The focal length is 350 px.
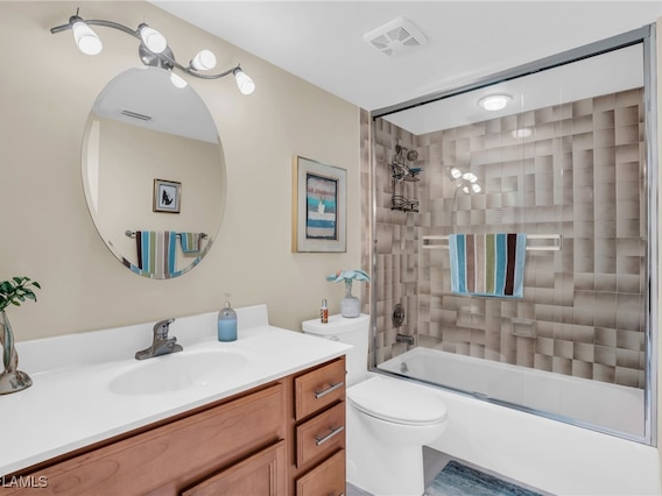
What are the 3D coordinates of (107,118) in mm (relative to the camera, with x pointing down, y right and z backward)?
(-488, -835, -1353)

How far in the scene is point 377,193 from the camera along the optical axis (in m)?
2.66

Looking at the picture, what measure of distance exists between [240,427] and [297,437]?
254mm

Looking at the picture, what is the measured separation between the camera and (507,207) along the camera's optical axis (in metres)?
2.22

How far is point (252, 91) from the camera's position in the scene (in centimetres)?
180

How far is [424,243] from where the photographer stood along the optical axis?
2.58 m

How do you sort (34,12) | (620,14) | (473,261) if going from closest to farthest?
(34,12)
(620,14)
(473,261)

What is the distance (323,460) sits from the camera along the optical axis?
1.35 m

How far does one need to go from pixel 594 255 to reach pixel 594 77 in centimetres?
106

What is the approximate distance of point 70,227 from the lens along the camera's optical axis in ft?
4.19

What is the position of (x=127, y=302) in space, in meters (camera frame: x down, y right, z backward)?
(0.21, -0.80, -1.42)

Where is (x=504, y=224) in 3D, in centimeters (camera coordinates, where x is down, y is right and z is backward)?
(-15, 110, -221)

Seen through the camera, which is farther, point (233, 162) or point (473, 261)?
point (473, 261)

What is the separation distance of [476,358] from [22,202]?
101 inches

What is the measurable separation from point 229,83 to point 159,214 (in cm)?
76

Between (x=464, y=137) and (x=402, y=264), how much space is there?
1.00 metres

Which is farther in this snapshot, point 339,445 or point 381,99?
point 381,99

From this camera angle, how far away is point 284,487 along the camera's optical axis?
47.1 inches

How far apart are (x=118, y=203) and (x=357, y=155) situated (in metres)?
1.64

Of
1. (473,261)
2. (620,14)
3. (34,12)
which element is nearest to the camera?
(34,12)

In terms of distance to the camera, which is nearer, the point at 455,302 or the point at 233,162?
the point at 233,162

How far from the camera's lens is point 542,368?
7.59 feet

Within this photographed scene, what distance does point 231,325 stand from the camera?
156 centimetres
